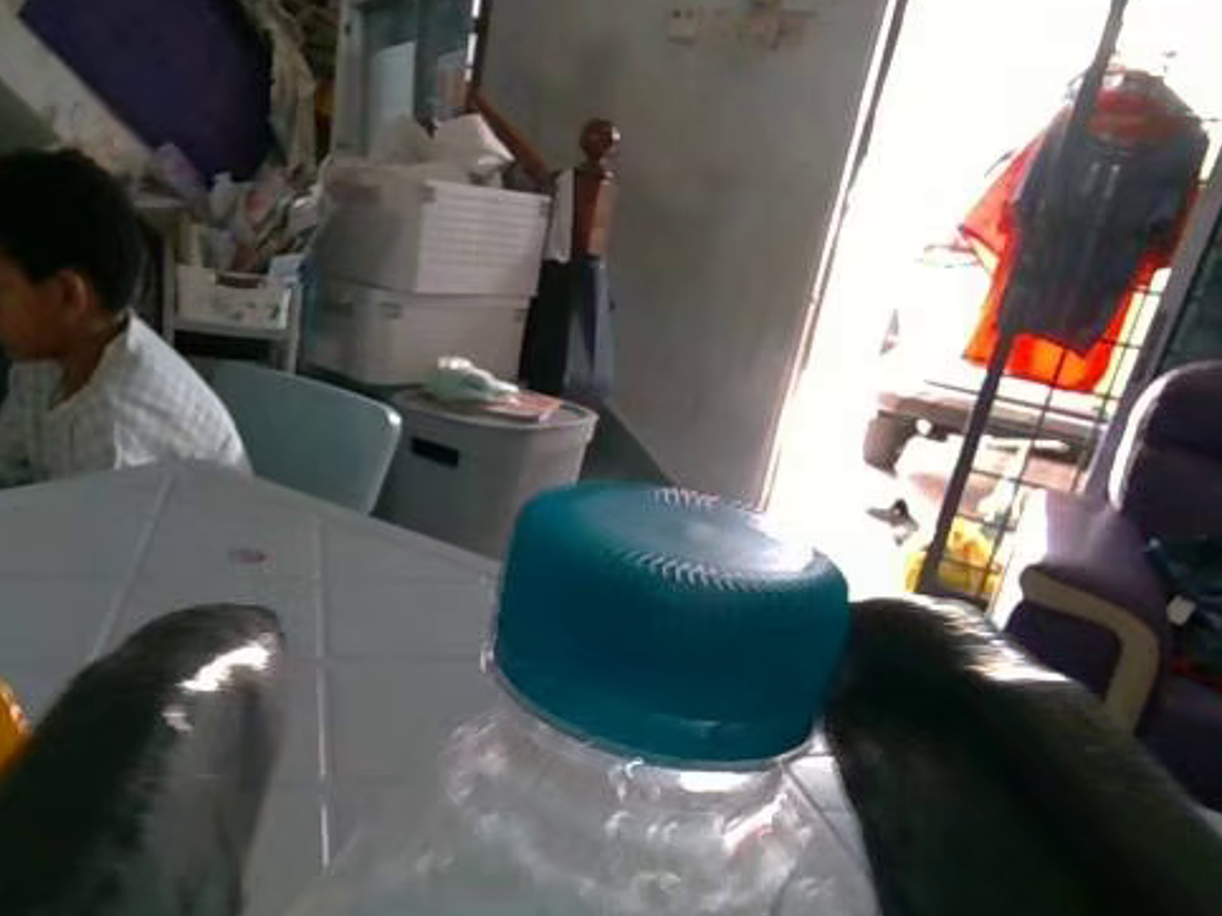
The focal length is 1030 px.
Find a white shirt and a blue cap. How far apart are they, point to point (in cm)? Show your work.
White shirt: pixel (142, 408), depth ~ 118.5 cm
Blue cap: pixel (671, 631), depth ~ 8.4 cm
Gap across the image ~ 45.7 cm
Depth gap = 118.5 - 8.4 = 110.1 cm
Total distance = sqrt(gap across the image**2 + depth gap**2) = sqrt(45.7**2 + 110.1**2) = 119.2 cm
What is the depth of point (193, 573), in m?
0.587
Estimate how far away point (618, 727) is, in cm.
8.7
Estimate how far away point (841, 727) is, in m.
0.090
